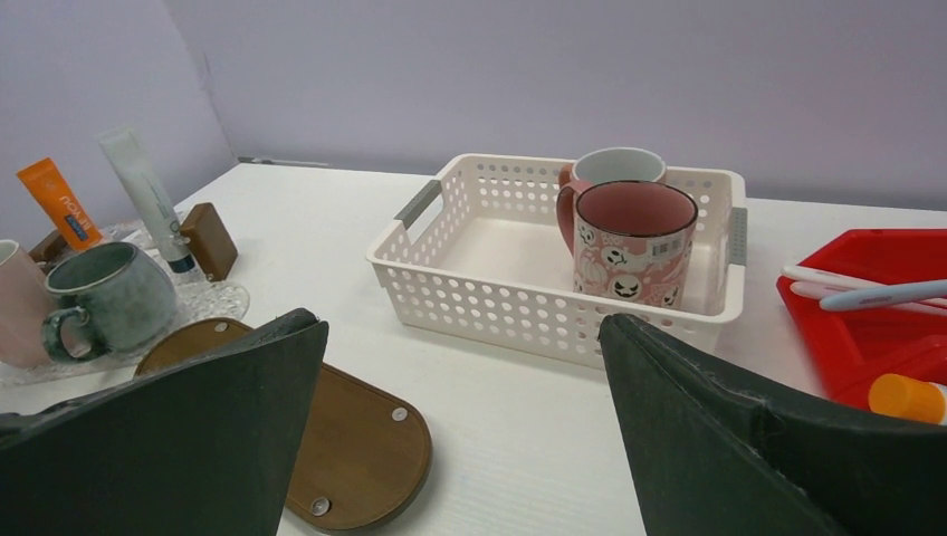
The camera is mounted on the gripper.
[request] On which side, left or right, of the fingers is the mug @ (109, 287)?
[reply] Left.
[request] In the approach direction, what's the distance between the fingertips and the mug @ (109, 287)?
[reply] 18.4 cm.
